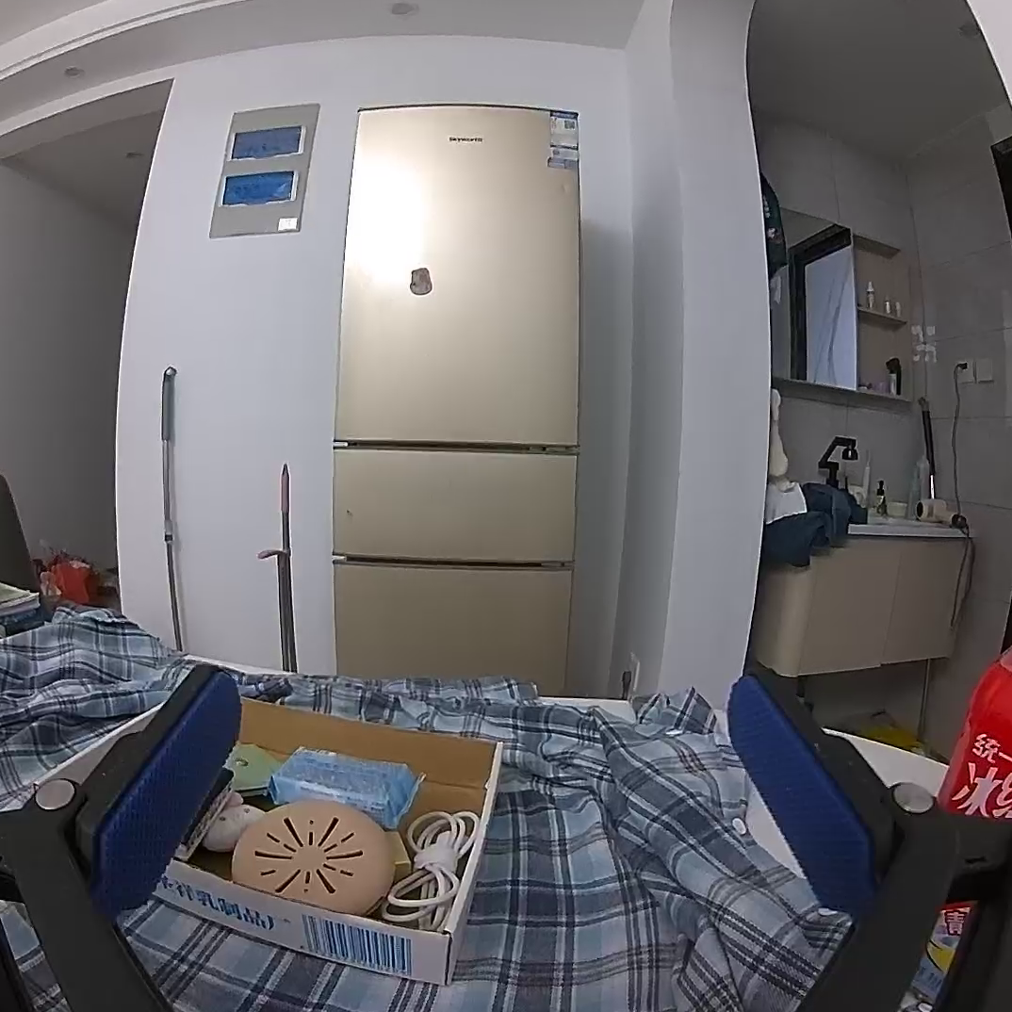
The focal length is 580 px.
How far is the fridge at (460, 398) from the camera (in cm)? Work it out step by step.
Actual size ~ 51.0 cm
Opposite edges: (337, 394), (576, 402)
Apparent size = sqrt((576 - 337)**2 + (402 - 394)**2) = 239 px
Distance from the camera = focal length * actual size / apparent size = 580 * 51.0 / 239 = 123.8 cm
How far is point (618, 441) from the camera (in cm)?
174.3
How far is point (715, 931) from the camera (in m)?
0.188
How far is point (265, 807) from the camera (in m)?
0.309
